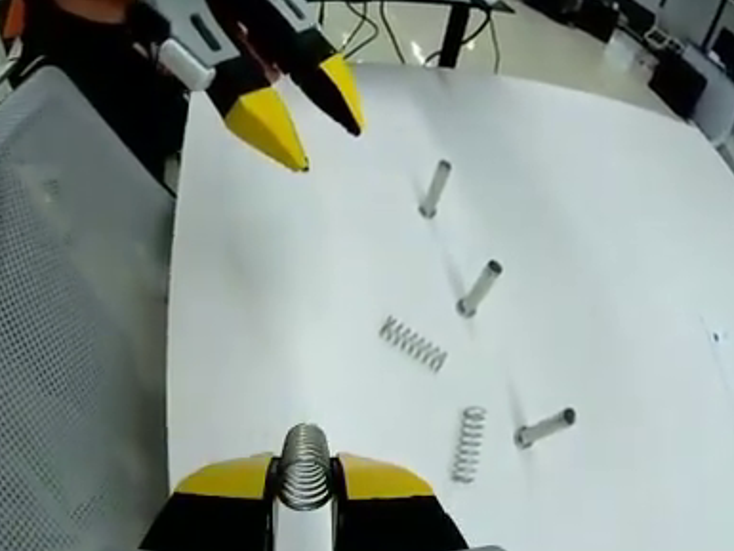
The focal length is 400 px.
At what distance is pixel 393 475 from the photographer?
96 millimetres

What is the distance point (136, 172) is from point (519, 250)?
1.147 feet

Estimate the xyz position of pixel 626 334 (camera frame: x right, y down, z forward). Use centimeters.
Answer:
(25.7, 5.4, 33.3)

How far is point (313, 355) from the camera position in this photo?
0.897 ft

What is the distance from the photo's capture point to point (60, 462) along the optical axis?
173mm

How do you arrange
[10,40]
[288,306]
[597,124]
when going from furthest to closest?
[10,40] → [597,124] → [288,306]

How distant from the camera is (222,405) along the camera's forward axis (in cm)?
24.1

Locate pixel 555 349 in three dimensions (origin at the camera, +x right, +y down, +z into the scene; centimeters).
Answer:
(16.0, 6.0, 31.0)

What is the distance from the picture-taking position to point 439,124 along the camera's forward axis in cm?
45.7

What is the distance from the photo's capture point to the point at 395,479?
9.3cm

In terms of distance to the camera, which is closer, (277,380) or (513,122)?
(277,380)

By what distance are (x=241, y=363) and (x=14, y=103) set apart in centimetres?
23.8

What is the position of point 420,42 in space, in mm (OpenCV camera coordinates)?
(413, -1533, 2362)

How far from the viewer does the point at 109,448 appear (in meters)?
0.212

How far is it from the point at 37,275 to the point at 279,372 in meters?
0.172

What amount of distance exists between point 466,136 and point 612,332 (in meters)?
0.273

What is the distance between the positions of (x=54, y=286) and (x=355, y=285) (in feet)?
0.711

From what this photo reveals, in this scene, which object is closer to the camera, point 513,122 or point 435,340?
point 435,340

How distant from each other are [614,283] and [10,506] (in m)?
0.523

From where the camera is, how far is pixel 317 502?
10.6cm

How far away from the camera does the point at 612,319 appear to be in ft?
1.115

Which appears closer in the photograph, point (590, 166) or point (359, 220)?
point (359, 220)

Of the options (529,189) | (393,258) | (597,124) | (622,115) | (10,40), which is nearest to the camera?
(393,258)
